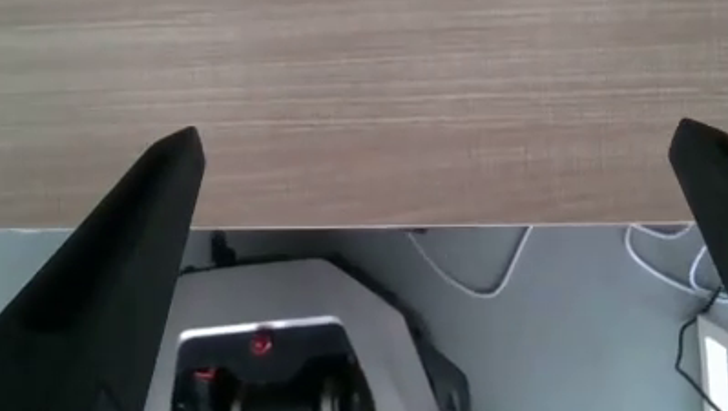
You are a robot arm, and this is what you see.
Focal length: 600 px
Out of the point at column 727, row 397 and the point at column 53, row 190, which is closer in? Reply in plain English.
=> Should be the point at column 53, row 190.
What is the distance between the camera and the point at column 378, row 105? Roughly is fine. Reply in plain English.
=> Depth: 366 mm.
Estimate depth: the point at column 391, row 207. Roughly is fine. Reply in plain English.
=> About 367 mm from the camera.
